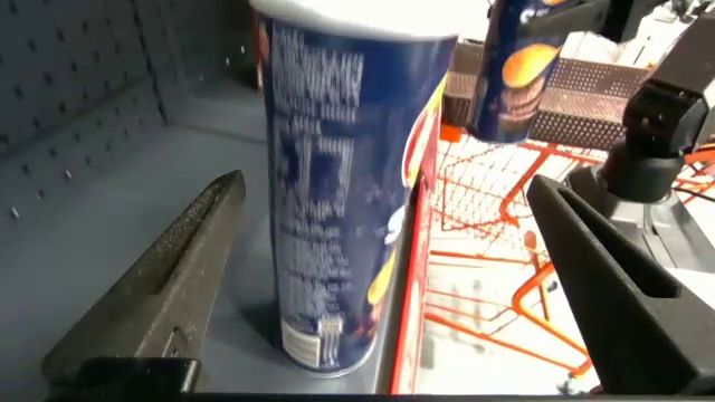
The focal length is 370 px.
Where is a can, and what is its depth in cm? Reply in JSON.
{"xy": [520, 57], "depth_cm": 33.3}
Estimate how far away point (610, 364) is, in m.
0.085
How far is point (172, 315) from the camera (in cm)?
7.9
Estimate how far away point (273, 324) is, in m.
0.258
